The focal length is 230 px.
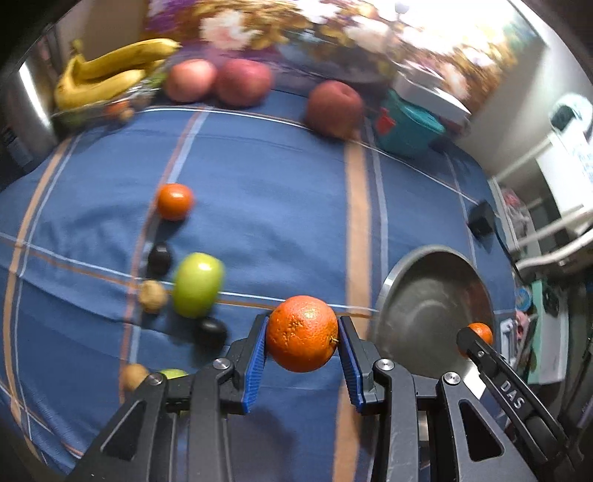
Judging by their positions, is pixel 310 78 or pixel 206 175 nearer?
pixel 206 175

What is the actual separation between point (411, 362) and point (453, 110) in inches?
13.52

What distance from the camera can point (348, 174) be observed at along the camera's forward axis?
25.7 cm

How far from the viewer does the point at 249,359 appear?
0.260ft

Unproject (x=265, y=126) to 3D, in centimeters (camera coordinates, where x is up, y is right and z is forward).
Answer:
(16.9, -4.3, 24.9)

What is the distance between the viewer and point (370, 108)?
11.96 inches

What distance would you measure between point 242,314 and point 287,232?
86 mm

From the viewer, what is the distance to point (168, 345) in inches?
6.23

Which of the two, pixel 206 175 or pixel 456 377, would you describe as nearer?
pixel 456 377

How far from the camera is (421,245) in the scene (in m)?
0.26

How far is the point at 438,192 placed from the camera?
0.31 metres

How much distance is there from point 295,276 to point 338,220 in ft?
0.25

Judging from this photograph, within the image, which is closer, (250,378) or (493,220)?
(250,378)

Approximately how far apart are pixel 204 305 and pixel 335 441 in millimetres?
178

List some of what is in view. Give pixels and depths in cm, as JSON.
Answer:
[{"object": "blue cloth", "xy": [267, 185], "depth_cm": 22.3}, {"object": "smaller orange fruit", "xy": [482, 330], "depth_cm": 12.7}, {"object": "steel bowl", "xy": [426, 297], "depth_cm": 24.4}]

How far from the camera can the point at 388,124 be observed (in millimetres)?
270

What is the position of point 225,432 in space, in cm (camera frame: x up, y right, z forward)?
(-4.7, -2.0, 4.6)

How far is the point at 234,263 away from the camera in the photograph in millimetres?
194
